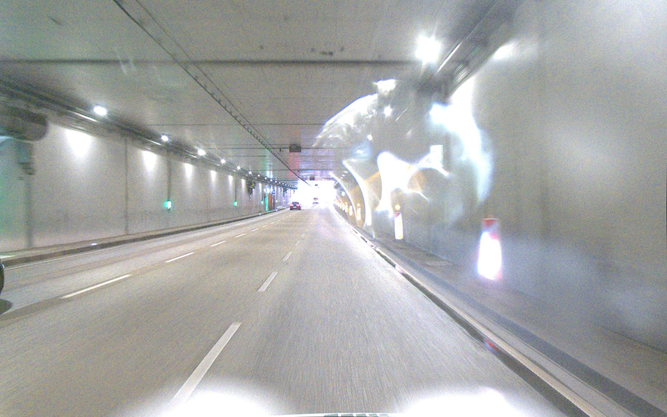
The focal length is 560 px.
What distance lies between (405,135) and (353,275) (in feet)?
35.9

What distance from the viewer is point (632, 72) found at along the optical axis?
6.11 metres

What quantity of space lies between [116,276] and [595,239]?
979 centimetres

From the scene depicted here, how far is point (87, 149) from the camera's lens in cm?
2164

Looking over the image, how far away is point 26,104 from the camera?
17.3m

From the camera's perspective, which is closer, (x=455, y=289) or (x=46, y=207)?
(x=455, y=289)

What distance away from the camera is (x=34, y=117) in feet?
53.4

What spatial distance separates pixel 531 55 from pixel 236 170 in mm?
50636

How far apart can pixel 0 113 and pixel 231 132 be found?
1447 cm

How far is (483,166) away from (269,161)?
3825 centimetres

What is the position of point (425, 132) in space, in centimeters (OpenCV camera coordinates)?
(284, -228, 1848)

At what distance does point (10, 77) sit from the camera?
16.1 meters

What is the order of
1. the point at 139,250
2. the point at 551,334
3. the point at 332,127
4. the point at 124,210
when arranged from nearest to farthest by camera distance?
the point at 551,334 < the point at 139,250 < the point at 124,210 < the point at 332,127

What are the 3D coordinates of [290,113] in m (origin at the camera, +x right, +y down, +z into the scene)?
(-2.00, -3.58, 23.05)

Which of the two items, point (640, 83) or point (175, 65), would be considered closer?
point (640, 83)

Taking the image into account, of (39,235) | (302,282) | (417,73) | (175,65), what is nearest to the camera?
(302,282)

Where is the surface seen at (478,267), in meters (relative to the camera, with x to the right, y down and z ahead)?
(3.04, 1.29, 12.17)

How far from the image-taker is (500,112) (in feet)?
35.0

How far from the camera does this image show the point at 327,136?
3093 centimetres

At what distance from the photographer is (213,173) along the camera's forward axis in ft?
152

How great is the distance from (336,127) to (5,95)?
14.7m

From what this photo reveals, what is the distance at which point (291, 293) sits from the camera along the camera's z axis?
10.2m

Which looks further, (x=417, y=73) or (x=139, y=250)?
(x=139, y=250)
